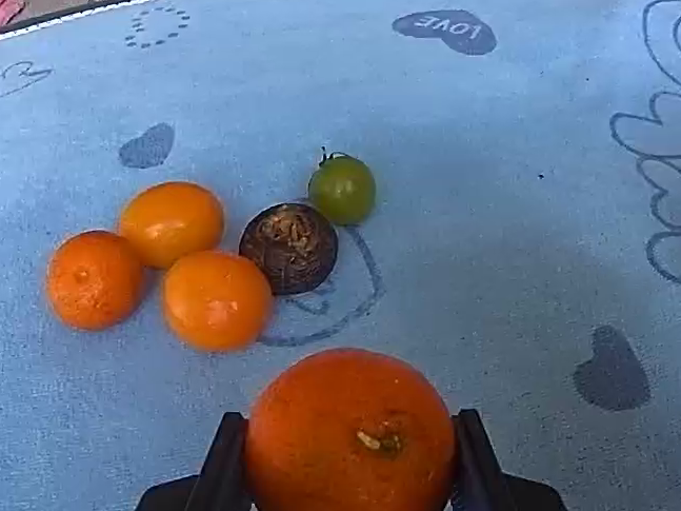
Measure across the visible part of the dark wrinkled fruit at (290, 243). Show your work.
True size ≈ 3.7 cm
Edges: (263, 212), (322, 280)
Apparent size = √((322 − 263)² + (280 − 212)²) = 90 px
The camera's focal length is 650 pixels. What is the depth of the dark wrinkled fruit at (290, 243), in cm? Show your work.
Distance from the camera = focal length × true size / apparent size = 650 × 3.7 / 90 = 26.7 cm
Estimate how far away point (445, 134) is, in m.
0.33
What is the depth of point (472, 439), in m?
0.11
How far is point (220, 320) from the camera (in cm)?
22.9
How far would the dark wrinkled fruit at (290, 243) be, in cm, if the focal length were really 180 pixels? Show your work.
Distance from the camera = focal length × true size / apparent size = 180 × 3.7 / 90 = 7.4 cm
